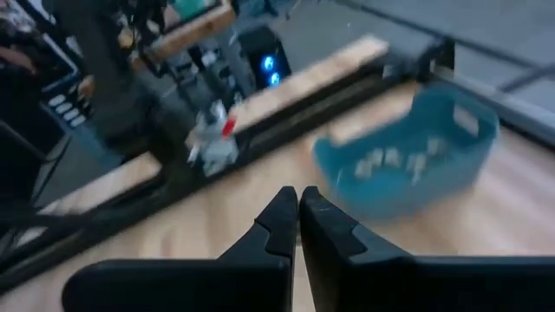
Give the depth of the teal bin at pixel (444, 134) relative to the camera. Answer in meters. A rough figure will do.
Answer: 0.31 m
